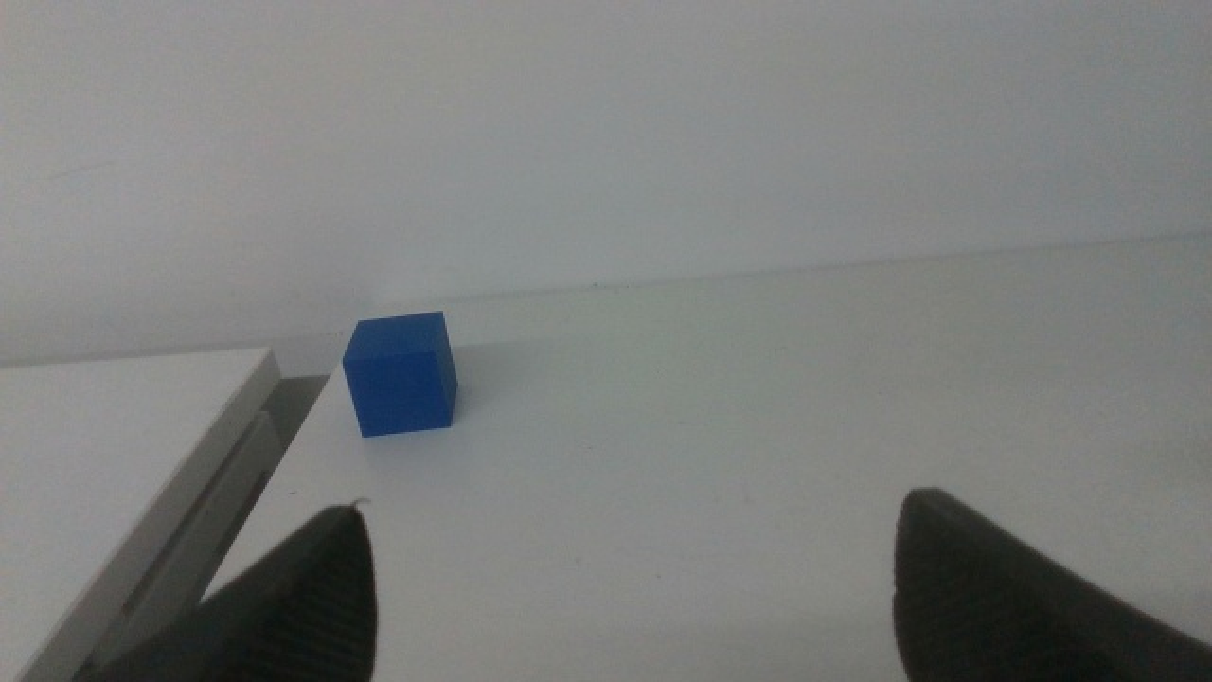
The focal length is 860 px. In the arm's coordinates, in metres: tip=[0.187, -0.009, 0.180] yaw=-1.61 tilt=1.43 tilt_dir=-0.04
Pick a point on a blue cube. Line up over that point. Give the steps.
Blue cube: at (402, 372)
Spot straight below the gripper: below the picture
Gap right in the picture ≈ -0.121 m
Gap up in the picture ≈ 0.311 m
Picture right, in the arm's axes = (cos(yaw), sin(yaw)) = (cos(-1.61), sin(-1.61)) = (-0.039, -0.999)
Picture up, in the arm's axes = (-sin(yaw), cos(yaw)) = (0.999, -0.039)
Move = gap right × picture right + gap up × picture up = -0.121 × (-0.039, -0.999) + 0.311 × (0.999, -0.039) = (0.315, 0.109) m
Target = tip + move = (0.187, -0.009) + (0.315, 0.109) = (0.502, 0.100) m
Length of the move = √(0.315² + 0.109²) = 0.333 m
Lined up to begin with (within 0.02 m)? 0.333 ≥ 0.02, so no
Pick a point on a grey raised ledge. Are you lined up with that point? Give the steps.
Grey raised ledge: at (180, 501)
Spot straight below the gripper: below the picture
Gap right in the picture ≈ -0.241 m
Gap up in the picture ≈ 0.274 m
Picture right, in the arm's axes = (cos(yaw), sin(yaw)) = (cos(-1.61), sin(-1.61)) = (-0.039, -0.999)
Picture up, in the arm's axes = (-sin(yaw), cos(yaw)) = (0.999, -0.039)
Move = gap right × picture right + gap up × picture up = -0.241 × (-0.039, -0.999) + 0.274 × (0.999, -0.039) = (0.283, 0.230) m
Target = tip + move = (0.187, -0.009) + (0.283, 0.230) = (0.470, 0.221) m
Length of the move = √(0.283² + 0.230²) = 0.365 m
Lined up (within 0.02 m)? 0.365 ≥ 0.02, so no
